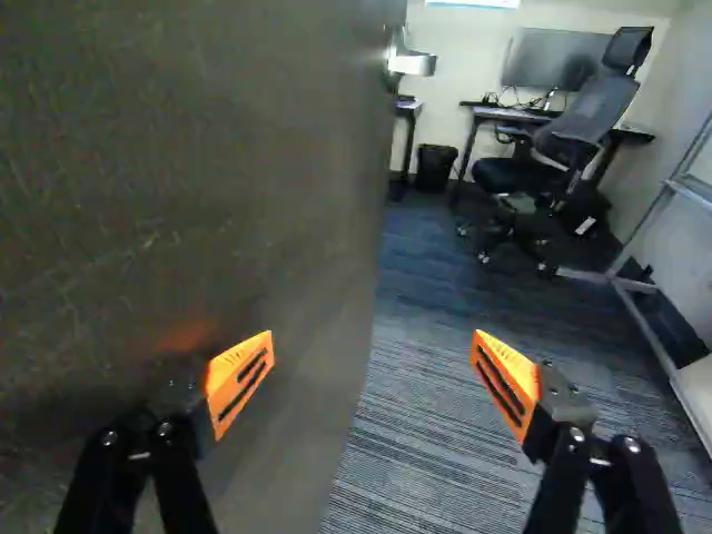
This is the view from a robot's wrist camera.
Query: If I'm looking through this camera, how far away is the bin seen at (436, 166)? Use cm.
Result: Approximately 253.6 centimetres.
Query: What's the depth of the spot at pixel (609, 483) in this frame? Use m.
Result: Approximately 0.100 metres.
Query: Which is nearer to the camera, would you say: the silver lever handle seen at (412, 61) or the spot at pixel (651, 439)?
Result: The silver lever handle seen at (412, 61).
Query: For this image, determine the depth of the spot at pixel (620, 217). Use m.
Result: Approximately 1.965 metres.
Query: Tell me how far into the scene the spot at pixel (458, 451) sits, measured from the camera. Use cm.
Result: Approximately 88.5 centimetres.
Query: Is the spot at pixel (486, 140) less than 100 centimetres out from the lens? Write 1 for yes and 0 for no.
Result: 0
